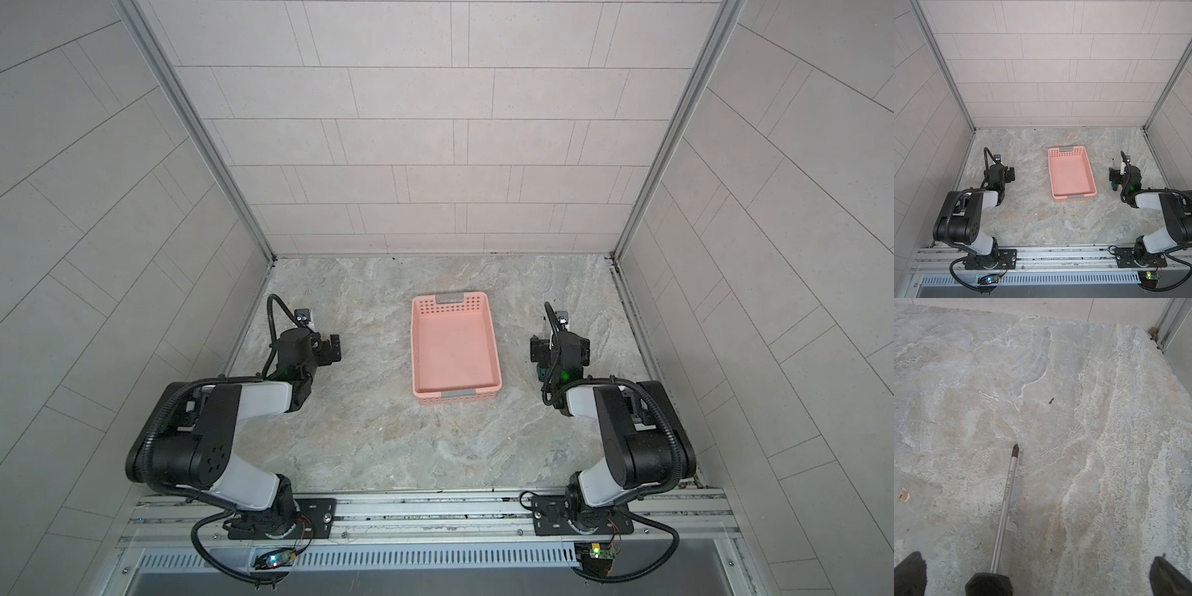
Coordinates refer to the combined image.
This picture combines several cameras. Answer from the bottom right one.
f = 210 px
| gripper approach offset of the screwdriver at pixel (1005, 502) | 6.9 cm. |
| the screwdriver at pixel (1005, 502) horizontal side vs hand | Left. |
